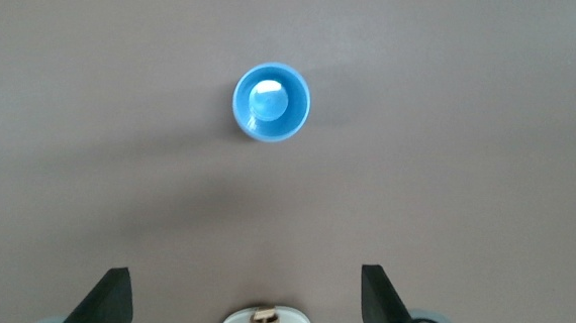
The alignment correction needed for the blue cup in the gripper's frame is 1.3 cm right and 5.4 cm up.
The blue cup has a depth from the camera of 51.7 cm.
